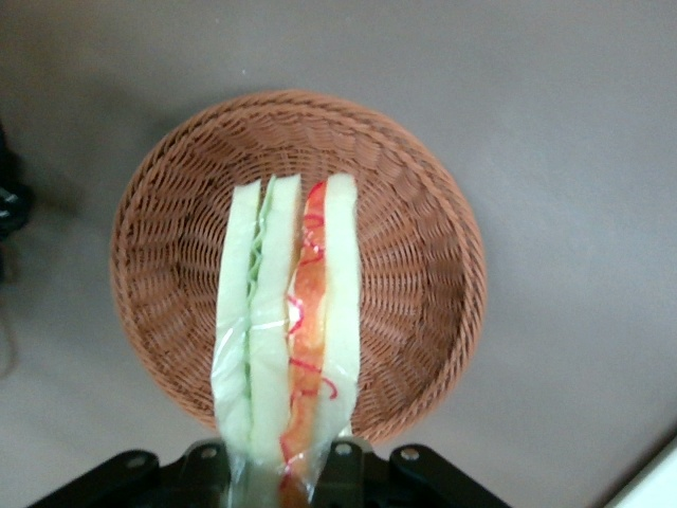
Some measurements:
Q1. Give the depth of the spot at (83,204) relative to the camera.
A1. 0.371 metres

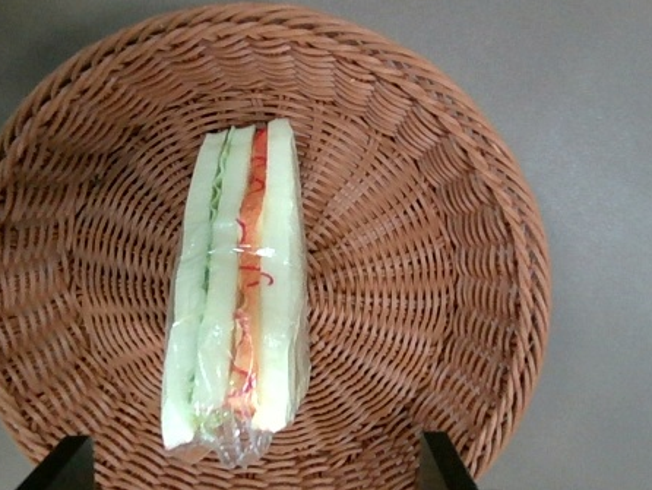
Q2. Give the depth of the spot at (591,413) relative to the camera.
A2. 0.348 metres

